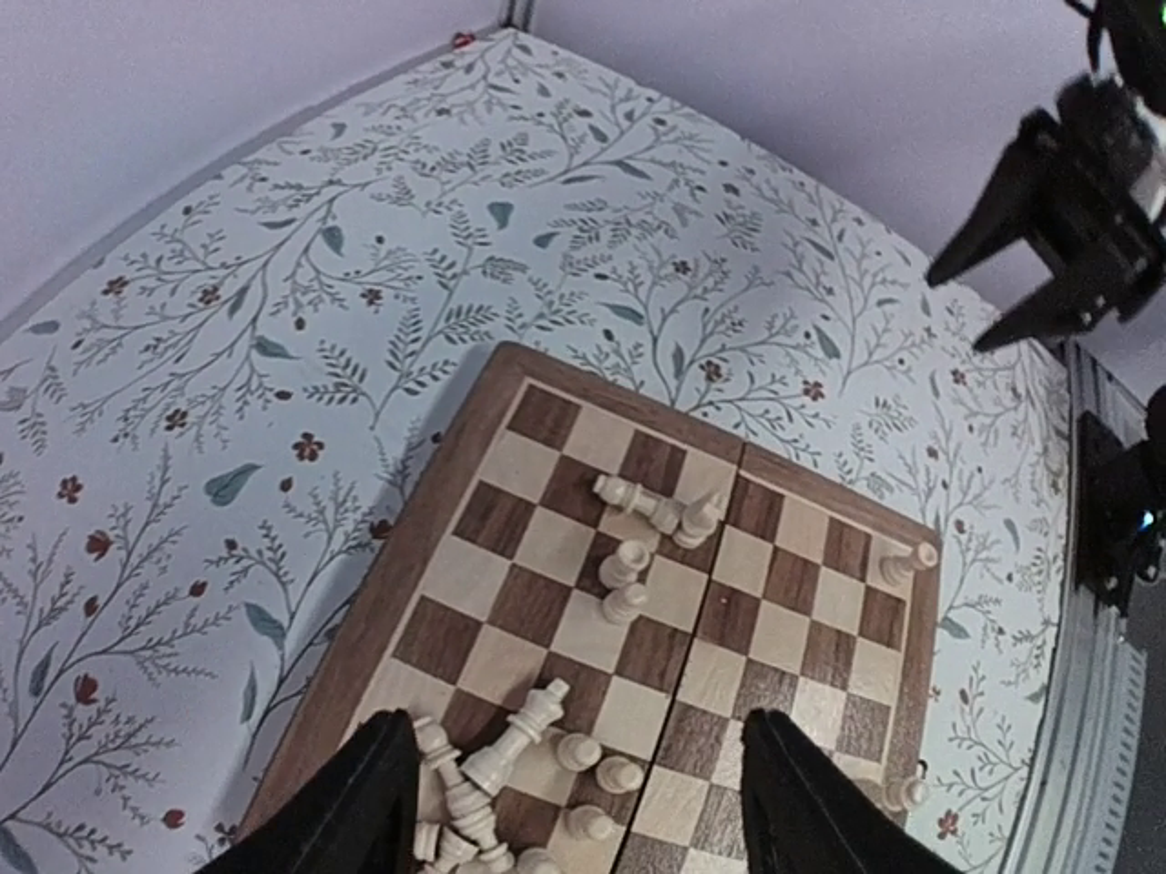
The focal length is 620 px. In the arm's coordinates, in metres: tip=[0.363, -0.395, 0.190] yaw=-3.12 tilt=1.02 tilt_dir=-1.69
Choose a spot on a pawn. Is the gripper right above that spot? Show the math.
Pawn: at (625, 601)
Spot straight below the gripper: (497, 760)
Offset right in the image ≈ 0.049 m
Offset up in the image ≈ 0.066 m
Image right, in the arm's axes = (cos(yaw), sin(yaw)) = (cos(-3.12), sin(-3.12)) = (-1.000, -0.022)
Image up, in the arm's axes = (-sin(yaw), cos(yaw)) = (0.022, -1.000)
Move = offset right * image right + offset up * image up = 0.049 * (-1.000, -0.022) + 0.066 * (0.022, -1.000) = (-0.048, -0.067) m
Target = tip + move = (0.363, -0.395) + (-0.048, -0.067) = (0.315, -0.462) m
Length of the move = sqrt((-0.048)^2 + (-0.067)^2) = 0.082 m
Lined up (within 0.02 m)? 0.082 >= 0.02, so no
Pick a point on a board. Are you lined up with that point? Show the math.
Board: at (476, 609)
Spot straight below the gripper: (497, 760)
Offset right in the image ≈ -0.010 m
Offset up in the image ≈ 0.065 m
Image right, in the arm's axes = (cos(yaw), sin(yaw)) = (cos(-3.12), sin(-3.12)) = (-1.000, -0.022)
Image up, in the arm's axes = (-sin(yaw), cos(yaw)) = (0.022, -1.000)
Move = offset right * image right + offset up * image up = -0.010 * (-1.000, -0.022) + 0.065 * (0.022, -1.000) = (0.011, -0.065) m
Target = tip + move = (0.363, -0.395) + (0.011, -0.065) = (0.374, -0.460) m
Length of the move = sqrt(0.011^2 + (-0.065)^2) = 0.066 m
Lined up (within 0.02 m)? 0.066 >= 0.02, so no
